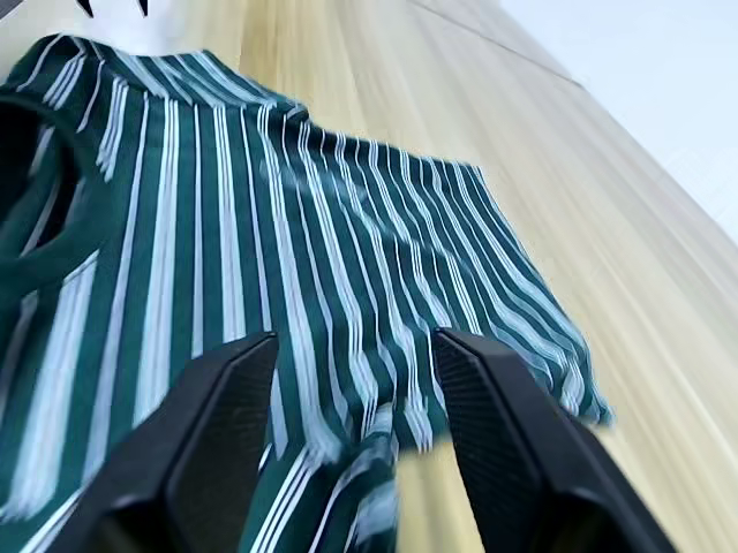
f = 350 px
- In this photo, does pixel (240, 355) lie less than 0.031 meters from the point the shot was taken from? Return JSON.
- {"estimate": false}
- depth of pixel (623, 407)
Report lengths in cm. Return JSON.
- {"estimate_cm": 25.4}
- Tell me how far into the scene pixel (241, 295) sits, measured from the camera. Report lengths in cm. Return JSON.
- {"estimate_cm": 18.5}
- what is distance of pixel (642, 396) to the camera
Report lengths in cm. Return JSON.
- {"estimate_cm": 26.9}
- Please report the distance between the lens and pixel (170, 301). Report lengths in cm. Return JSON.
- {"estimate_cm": 16.9}
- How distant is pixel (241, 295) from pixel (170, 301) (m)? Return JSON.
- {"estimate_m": 0.033}
